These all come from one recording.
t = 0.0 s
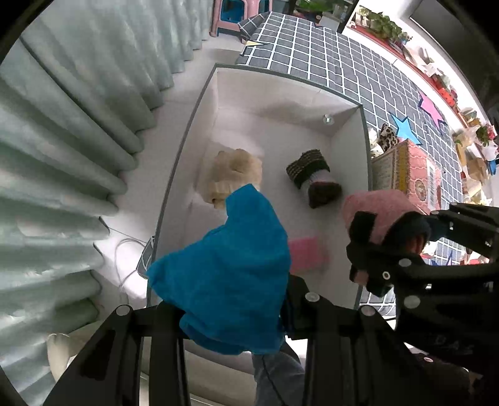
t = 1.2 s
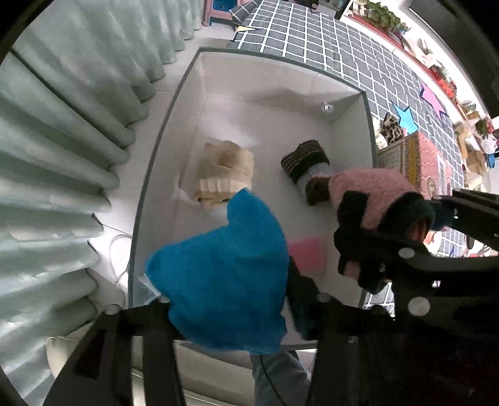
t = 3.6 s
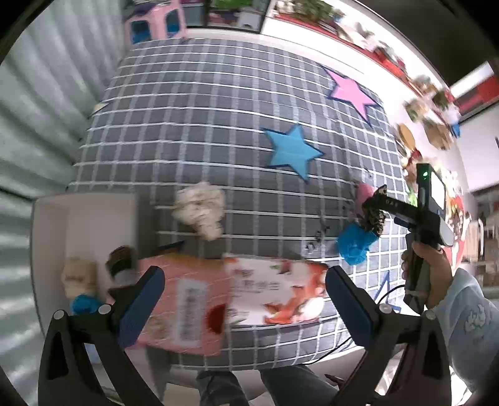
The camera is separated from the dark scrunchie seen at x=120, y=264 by 212 mm.
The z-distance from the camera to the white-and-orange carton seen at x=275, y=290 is 230 mm.
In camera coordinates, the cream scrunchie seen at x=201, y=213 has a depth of 247 mm.
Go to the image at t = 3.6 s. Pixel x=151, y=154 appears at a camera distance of 289 mm.
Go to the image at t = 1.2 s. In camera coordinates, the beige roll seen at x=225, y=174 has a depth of 193 mm.
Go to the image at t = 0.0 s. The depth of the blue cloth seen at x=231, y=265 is 74 mm.
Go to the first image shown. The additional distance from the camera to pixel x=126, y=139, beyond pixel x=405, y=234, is 582 mm.
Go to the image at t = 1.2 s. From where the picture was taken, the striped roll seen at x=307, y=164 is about 199 mm away.
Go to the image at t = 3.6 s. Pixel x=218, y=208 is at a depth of 274 mm.
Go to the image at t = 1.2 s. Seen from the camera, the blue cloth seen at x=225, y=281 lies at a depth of 88 mm.
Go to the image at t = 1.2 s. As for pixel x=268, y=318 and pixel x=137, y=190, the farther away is pixel x=137, y=190.
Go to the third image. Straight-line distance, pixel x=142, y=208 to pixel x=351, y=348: 474 mm.
